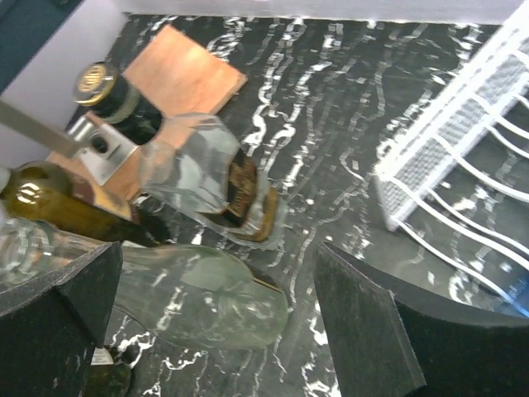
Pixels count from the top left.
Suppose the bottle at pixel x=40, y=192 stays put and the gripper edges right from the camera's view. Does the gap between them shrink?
no
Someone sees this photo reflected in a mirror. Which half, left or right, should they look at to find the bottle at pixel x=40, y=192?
right
